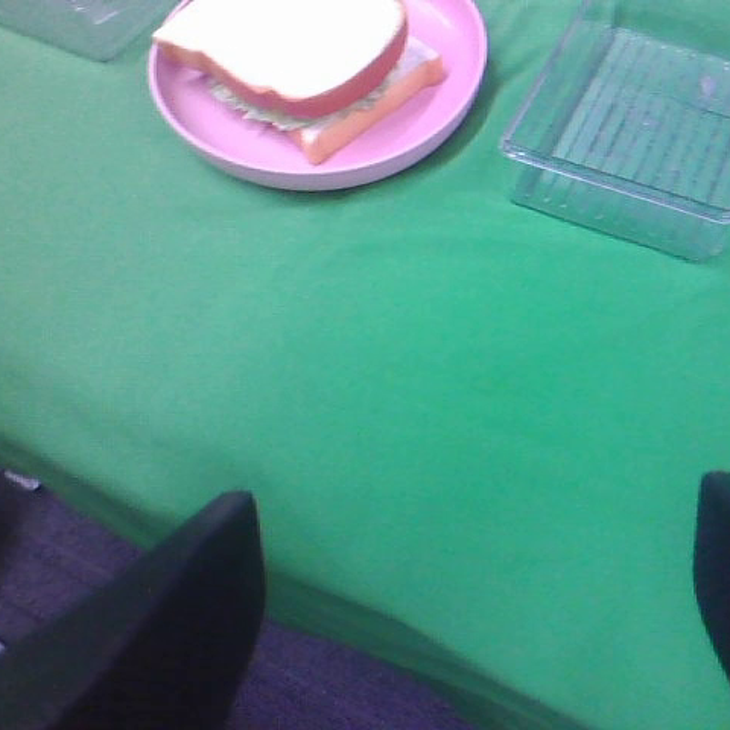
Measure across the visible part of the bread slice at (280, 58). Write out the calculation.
Actual span ~ 13.8 cm
Edges: (172, 58), (399, 58)
Apparent span = 399 - 172 = 227 px
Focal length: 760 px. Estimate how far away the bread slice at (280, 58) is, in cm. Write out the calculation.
Distance = focal length * actual span / apparent span = 760 * 13.8 / 227 = 46.2 cm
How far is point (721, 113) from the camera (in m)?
0.48
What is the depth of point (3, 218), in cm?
43.9
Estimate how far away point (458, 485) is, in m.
0.36
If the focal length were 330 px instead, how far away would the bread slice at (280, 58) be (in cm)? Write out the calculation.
Distance = focal length * actual span / apparent span = 330 * 13.8 / 227 = 20.1 cm
